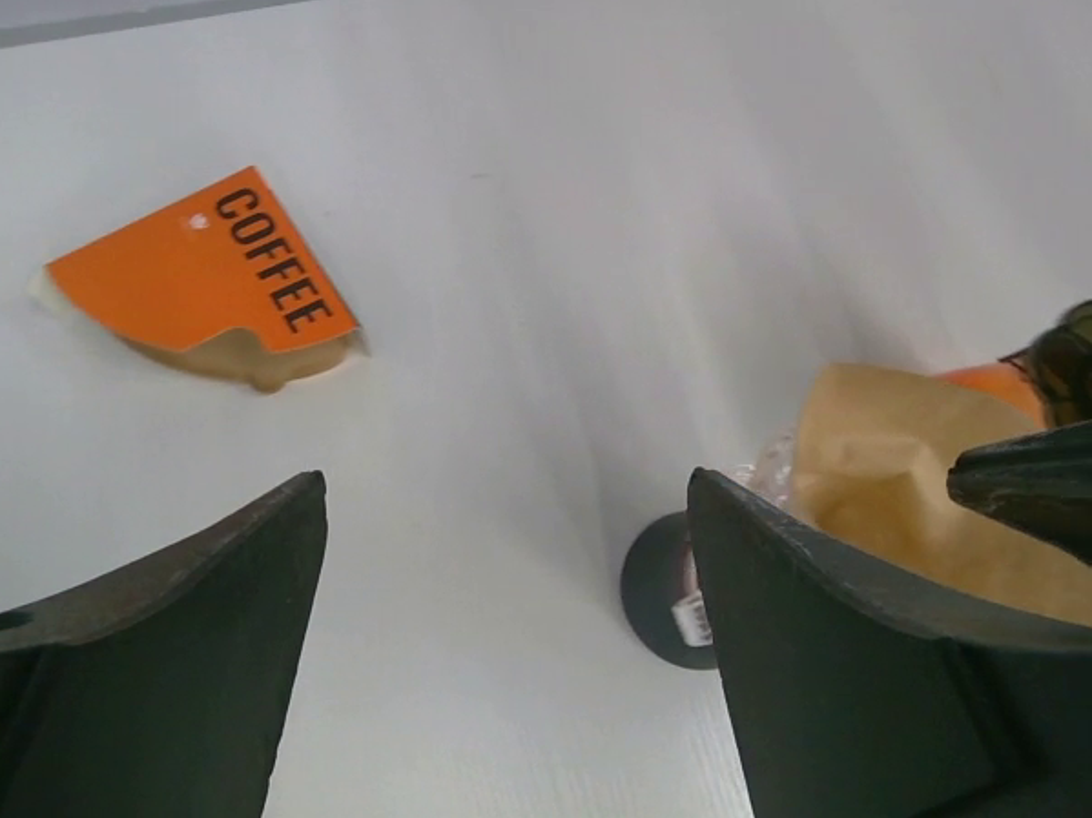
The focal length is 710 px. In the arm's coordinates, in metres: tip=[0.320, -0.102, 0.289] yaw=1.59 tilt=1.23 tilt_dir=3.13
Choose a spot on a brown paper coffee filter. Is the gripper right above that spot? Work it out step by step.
Brown paper coffee filter: pixel (883, 434)
Where the gripper would land: (472, 597)
Error right in the image ≈ 0.130 m
Error up in the image ≈ 0.035 m
Image right, in the arm's axes = (cos(yaw), sin(yaw)) = (cos(1.59), sin(1.59)) = (-0.019, 1.000)
Image up, in the arm's axes = (-sin(yaw), cos(yaw)) = (-1.000, -0.019)
Move = error right × image right + error up × image up = 0.130 × (-0.019, 1.000) + 0.035 × (-1.000, -0.019) = (-0.037, 0.129) m
Target = tip + move = (0.320, -0.102) + (-0.037, 0.129) = (0.283, 0.027) m
Length of the move = √((-0.037)² + 0.129²) = 0.134 m
Lined up (within 0.02 m)? 0.134 ≥ 0.02, so no
